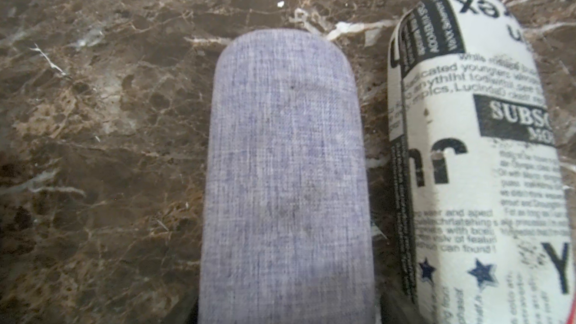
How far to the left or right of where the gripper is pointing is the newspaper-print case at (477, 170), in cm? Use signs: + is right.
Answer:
6.5
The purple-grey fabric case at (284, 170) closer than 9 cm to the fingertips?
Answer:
Yes
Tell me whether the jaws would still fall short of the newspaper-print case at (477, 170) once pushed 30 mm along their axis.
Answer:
No
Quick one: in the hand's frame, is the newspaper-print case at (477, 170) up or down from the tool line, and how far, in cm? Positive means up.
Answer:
4.6
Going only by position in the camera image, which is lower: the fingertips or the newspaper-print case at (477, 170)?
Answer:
The fingertips
